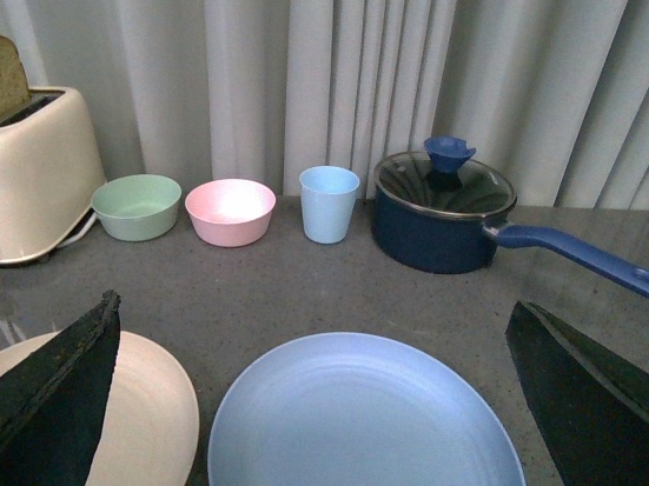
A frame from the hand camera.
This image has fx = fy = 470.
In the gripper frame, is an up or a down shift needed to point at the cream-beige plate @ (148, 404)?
You'd move down.

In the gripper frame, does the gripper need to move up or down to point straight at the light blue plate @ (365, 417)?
Go down.

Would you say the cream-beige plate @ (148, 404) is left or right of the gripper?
It's left for the cream-beige plate @ (148, 404).

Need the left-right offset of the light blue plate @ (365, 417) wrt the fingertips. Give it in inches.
Around 2.7 inches right.

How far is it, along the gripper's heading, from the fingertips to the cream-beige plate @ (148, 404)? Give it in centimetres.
17.9 centimetres along the approach axis.

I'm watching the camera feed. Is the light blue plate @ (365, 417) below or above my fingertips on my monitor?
In the picture, the light blue plate @ (365, 417) is below the fingertips.

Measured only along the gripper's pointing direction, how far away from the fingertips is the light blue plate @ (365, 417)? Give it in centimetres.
Something like 17.3 centimetres.

